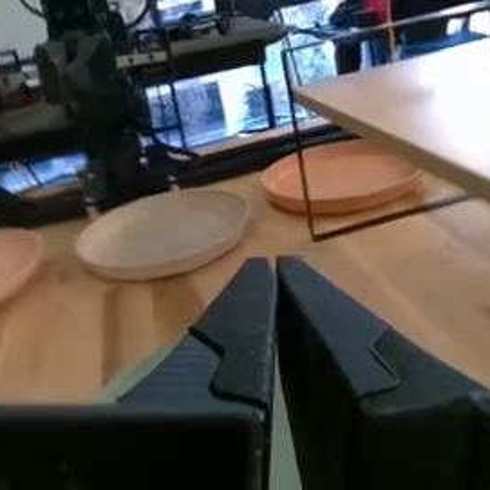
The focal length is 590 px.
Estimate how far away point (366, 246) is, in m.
0.53
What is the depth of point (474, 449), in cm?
4.0
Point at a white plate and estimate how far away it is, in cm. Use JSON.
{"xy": [169, 232], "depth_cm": 64.5}
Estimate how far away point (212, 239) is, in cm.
60.8
